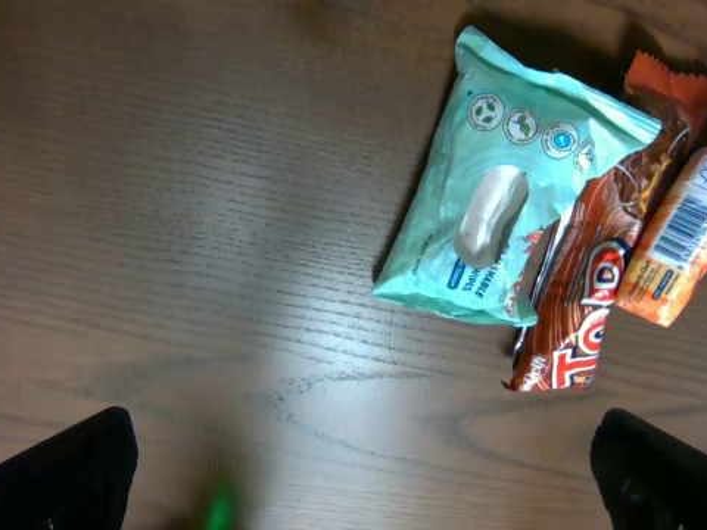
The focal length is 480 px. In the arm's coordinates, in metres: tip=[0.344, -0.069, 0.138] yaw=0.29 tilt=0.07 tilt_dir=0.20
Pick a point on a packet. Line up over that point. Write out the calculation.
Packet: at (533, 133)
Spot straight below the gripper: (340, 198)
Offset right in the image ≈ 0.072 m
Offset up in the image ≈ 0.039 m
Image right, in the arm's axes = (cos(yaw), sin(yaw)) = (cos(0.29), sin(0.29)) = (0.958, 0.286)
Image up, in the arm's axes = (-sin(yaw), cos(yaw)) = (-0.286, 0.958)
Move = offset right × image right + offset up × image up = 0.072 × (0.958, 0.286) + 0.039 × (-0.286, 0.958) = (0.058, 0.058) m
Goal = tip + move = (0.344, -0.069) + (0.058, 0.058) = (0.402, -0.011) m
Length of the move = √(0.058² + 0.058²) = 0.082 m
Lined up to begin with (within 0.02 m)? 0.082 ≥ 0.02, so no
